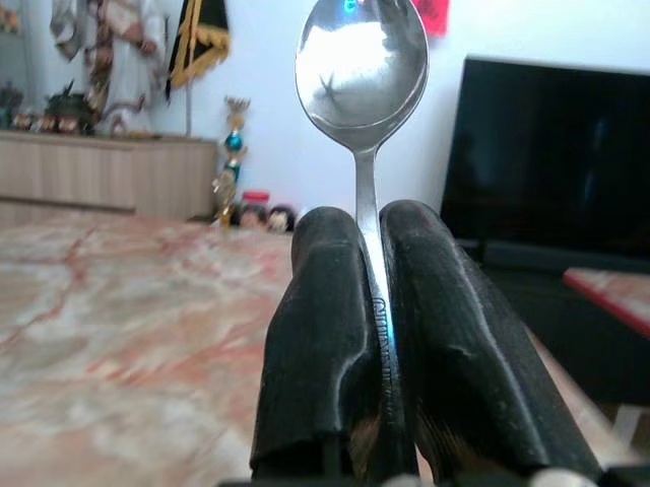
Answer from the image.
Please tell me the depth of the point at (232, 265) as seen from the camera. Answer in meters. Tell me briefly. Depth: 0.687 metres.
Please tell me the depth of the point at (513, 322) as seen from the camera. Answer in meters. Tell me briefly. Depth: 0.073 metres.
Please tell me the depth of the point at (312, 470) as seen from the camera. Answer in meters. Tell me briefly. Depth: 0.068 metres.
Please tell me the depth of the point at (60, 223) as seen from the camera. Answer in meters. Tell me briefly. Depth: 0.846 metres.
